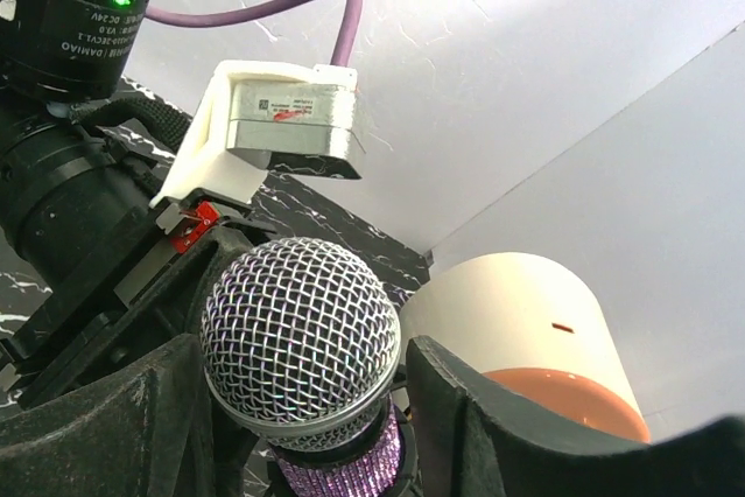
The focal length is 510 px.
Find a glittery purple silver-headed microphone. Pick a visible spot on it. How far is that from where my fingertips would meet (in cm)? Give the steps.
Where the fingertips would meet: pixel (300, 345), depth ≈ 14.9 cm
Glittery purple silver-headed microphone: pixel (300, 317), depth ≈ 10.8 cm
Ahead = object depth - fingertip depth = 10.8 - 14.9 = -4.1 cm
Right of the fingertips ≈ 0.2 cm
Down from the fingertips ≈ -1.1 cm
Total distance = sqrt(ahead^2 + right^2 + down^2) = sqrt((-4.1)^2 + 0.2^2 + (-1.1)^2) = 4.2 cm
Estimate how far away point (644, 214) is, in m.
0.641
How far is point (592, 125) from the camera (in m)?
0.737
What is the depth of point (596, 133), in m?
0.742
